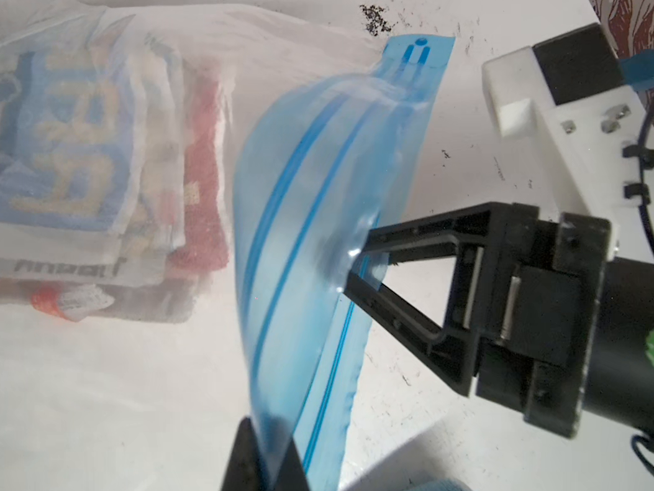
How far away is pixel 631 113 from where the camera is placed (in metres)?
0.18

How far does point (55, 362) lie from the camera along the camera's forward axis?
22.6 centimetres

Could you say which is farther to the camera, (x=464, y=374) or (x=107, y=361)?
(x=107, y=361)

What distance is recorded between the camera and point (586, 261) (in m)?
0.15

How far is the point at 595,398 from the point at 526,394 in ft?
0.10

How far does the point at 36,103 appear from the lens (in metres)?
0.23

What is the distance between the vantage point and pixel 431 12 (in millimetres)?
396

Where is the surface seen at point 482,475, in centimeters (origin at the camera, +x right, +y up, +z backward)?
(10.5, -14.9, -33.3)

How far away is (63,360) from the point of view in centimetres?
22.8

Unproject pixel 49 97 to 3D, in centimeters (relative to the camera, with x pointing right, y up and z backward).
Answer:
(-17.3, 8.6, -23.1)

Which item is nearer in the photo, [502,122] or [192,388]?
[502,122]

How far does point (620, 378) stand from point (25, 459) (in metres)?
0.27

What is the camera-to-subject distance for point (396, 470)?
30.6cm

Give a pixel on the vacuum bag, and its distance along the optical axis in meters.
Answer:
(53, 383), 0.224 meters

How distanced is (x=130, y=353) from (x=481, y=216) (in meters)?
0.20

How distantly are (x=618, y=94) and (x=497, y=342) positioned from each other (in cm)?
10.7

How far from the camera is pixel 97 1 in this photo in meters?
0.27

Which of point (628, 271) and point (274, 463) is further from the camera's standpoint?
point (628, 271)
